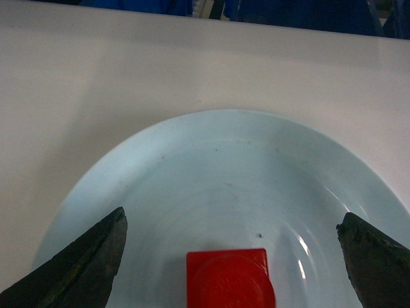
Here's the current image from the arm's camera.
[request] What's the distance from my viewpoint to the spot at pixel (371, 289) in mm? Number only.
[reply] 82
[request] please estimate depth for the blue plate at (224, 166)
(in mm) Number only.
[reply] 147
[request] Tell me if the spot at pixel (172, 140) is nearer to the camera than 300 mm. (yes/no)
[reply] Yes.
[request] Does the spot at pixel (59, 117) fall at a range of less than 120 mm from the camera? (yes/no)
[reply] No.
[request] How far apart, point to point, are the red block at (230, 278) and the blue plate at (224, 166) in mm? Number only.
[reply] 75
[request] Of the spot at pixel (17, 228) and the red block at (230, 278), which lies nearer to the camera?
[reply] red block at (230, 278)
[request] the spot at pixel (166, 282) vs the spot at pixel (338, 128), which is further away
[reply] spot at pixel (338, 128)
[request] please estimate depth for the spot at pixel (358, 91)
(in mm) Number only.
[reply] 174
